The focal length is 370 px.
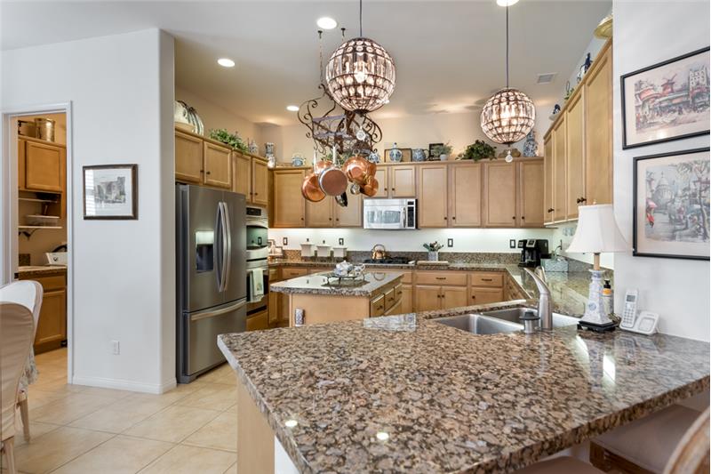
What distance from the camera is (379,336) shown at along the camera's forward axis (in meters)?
1.46

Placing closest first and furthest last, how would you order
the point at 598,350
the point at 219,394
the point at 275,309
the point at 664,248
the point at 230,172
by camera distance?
the point at 598,350
the point at 664,248
the point at 219,394
the point at 230,172
the point at 275,309

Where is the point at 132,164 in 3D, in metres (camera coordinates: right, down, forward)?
(-1.88, -0.62, 3.11)

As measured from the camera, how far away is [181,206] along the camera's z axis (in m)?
3.31

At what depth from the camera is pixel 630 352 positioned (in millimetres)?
1289

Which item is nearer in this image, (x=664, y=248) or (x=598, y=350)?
(x=598, y=350)

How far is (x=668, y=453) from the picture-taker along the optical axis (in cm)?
112

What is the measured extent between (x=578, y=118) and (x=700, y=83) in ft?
4.47

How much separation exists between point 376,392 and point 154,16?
331 centimetres

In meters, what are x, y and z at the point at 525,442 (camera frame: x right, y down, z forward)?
(0.33, 0.39, 0.70)

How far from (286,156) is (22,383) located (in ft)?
14.9

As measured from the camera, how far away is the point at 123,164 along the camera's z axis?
3.14 m

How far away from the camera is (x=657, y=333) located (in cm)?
154

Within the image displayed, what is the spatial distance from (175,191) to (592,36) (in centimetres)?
387

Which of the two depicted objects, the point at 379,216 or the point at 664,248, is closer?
the point at 664,248

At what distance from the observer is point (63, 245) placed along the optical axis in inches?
190

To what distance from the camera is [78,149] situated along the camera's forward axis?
323 centimetres

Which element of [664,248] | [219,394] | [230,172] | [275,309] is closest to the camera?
[664,248]

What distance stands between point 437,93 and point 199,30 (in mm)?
2721

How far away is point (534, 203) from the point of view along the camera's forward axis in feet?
15.8

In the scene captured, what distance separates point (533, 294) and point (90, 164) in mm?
3763

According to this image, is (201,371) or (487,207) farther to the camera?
(487,207)

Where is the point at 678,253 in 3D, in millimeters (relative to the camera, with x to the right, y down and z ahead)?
(1307, 68, 1488)
